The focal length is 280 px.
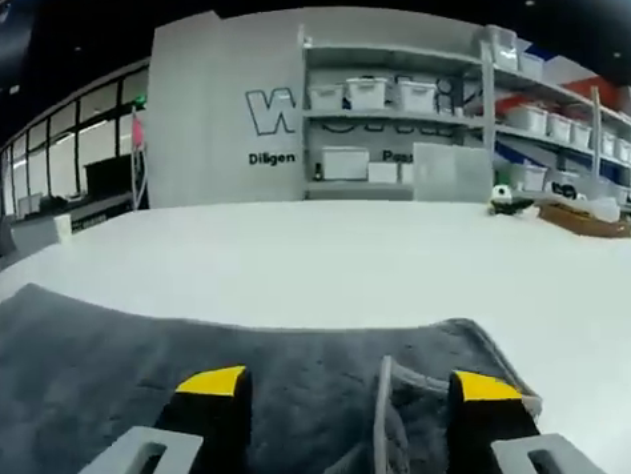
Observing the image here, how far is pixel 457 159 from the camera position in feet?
4.266

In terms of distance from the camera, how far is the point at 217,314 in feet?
0.973

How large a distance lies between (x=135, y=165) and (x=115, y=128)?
1498 millimetres

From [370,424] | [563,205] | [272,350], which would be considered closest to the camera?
[370,424]

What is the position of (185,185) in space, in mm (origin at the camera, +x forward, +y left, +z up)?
(2674, 1353, 533)

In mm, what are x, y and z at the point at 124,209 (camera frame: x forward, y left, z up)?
(2455, 2014, 297)

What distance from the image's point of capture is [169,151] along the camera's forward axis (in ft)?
8.388

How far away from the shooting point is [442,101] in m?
2.372

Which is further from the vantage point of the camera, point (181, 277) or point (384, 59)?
point (384, 59)

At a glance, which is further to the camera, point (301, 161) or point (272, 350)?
point (301, 161)

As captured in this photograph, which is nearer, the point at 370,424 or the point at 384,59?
the point at 370,424

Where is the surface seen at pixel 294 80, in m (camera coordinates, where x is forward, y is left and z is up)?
(2.418, 0.225, 1.508)

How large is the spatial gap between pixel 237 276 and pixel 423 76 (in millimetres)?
2770

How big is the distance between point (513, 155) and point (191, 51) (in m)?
3.643

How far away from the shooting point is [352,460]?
117 mm

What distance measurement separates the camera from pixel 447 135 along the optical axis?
247.4cm

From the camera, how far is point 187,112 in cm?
246.0

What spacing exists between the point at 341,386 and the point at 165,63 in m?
3.305

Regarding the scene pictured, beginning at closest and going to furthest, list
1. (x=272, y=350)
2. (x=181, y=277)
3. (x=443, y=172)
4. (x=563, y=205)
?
1. (x=272, y=350)
2. (x=181, y=277)
3. (x=563, y=205)
4. (x=443, y=172)

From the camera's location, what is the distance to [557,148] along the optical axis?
2326 millimetres

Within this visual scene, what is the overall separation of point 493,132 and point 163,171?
3127 mm

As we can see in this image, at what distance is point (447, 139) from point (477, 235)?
7.735 feet

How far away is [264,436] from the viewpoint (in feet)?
0.460
